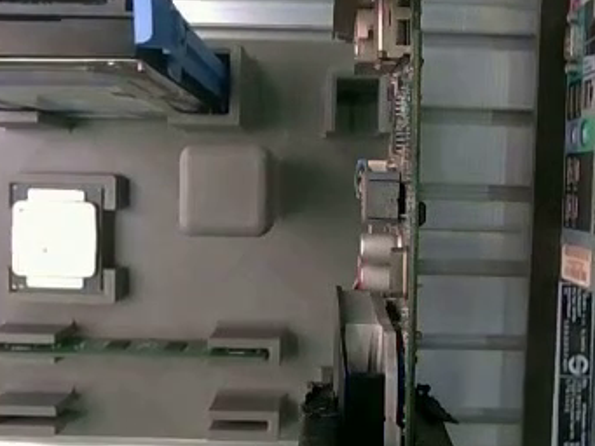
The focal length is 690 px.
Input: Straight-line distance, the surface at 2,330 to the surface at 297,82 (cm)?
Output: The straight-line distance between the surface at 2,330 and the surface at 297,82 is 19.4 centimeters.
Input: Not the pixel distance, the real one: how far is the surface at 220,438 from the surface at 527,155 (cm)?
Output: The distance of the surface at 220,438 from the surface at 527,155 is about 21.4 centimeters.
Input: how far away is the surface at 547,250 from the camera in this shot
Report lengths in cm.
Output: The distance between the lens and the surface at 547,250 is 33.8 centimeters.
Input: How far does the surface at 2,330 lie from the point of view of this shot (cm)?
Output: Measured from the camera, the surface at 2,330 is 35.2 centimeters away.
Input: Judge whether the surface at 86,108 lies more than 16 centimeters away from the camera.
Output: yes
